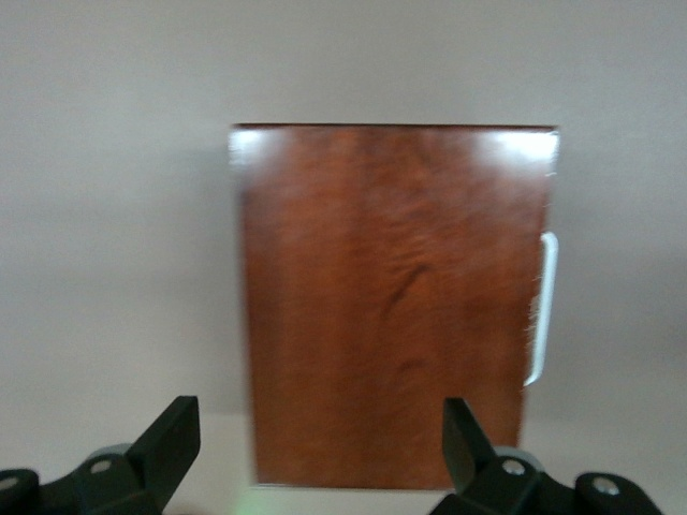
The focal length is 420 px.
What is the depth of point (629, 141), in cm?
52.6
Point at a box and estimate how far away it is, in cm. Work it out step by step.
Position in the image: (392, 302)
Edges: (390, 488), (394, 124)
Size in the image = sqrt((394 - 390)^2 + (488 - 124)^2) = 364 px
Real size: about 33.9 cm
Depth = focal length * real size / size in the image = 420 * 33.9 / 364 = 39.1 cm
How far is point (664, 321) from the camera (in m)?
0.576
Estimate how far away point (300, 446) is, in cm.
39.7
